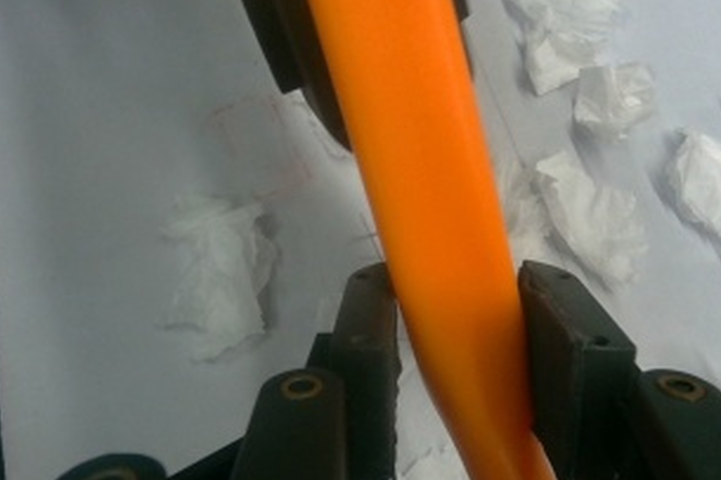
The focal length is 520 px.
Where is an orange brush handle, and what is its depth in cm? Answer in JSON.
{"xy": [391, 41], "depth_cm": 7.7}
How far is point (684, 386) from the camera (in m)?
0.070
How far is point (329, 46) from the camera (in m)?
0.080
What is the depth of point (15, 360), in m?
0.165
